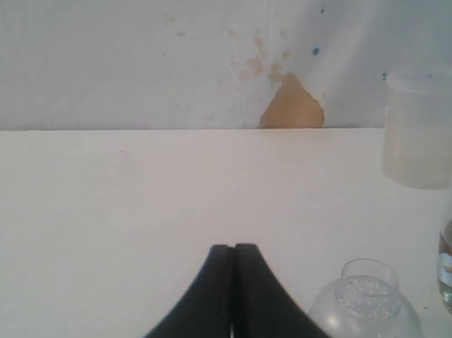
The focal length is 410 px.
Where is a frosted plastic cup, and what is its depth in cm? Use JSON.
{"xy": [430, 97], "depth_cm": 46.6}
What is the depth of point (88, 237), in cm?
45.8
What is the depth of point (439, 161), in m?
0.50
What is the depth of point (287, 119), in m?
0.70
